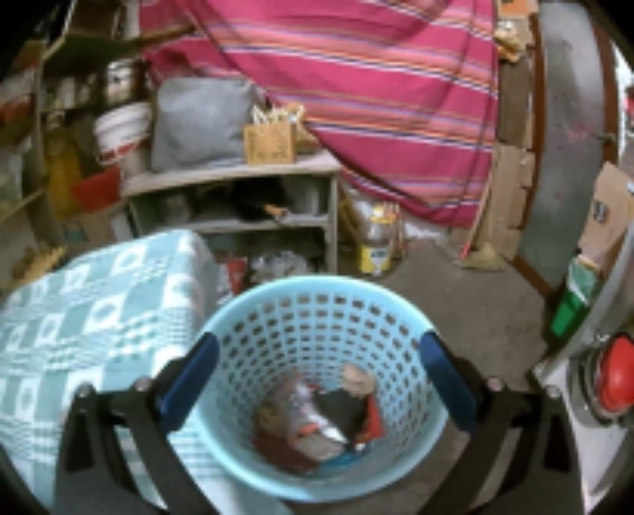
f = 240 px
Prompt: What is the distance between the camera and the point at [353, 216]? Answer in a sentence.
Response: By my estimate, the point at [353, 216] is 111.7cm from the camera.

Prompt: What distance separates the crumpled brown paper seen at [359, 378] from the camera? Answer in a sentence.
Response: The camera is separated from the crumpled brown paper seen at [359, 378] by 33.5cm.

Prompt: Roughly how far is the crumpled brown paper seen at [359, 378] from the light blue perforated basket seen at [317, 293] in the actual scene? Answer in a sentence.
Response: Between the crumpled brown paper seen at [359, 378] and the light blue perforated basket seen at [317, 293], the distance is 15.2cm.

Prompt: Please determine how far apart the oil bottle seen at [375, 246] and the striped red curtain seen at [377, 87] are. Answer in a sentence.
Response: The oil bottle seen at [375, 246] and the striped red curtain seen at [377, 87] are 71.1cm apart.

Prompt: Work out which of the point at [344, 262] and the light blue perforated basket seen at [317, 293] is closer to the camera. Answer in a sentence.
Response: Between the point at [344, 262] and the light blue perforated basket seen at [317, 293], the one that comes first in depth is the light blue perforated basket seen at [317, 293].

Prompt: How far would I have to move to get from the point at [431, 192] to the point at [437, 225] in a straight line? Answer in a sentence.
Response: The estimated distance from the point at [437, 225] to the point at [431, 192] is 29.5cm.

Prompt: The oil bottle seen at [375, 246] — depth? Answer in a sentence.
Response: In this image, the depth of the oil bottle seen at [375, 246] is roughly 103.1cm.

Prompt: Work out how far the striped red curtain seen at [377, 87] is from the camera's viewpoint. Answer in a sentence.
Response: From where the picture was taken, the striped red curtain seen at [377, 87] is about 83.8cm away.

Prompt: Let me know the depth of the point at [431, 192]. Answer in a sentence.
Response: The point at [431, 192] is at a depth of 115.0cm.

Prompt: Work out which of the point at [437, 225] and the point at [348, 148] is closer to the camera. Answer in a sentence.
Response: Depth-wise, of the point at [437, 225] and the point at [348, 148], the nearer is the point at [348, 148].

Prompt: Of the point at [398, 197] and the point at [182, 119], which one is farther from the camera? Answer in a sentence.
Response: Measured from the camera, the farther of the point at [182, 119] and the point at [398, 197] is the point at [398, 197].

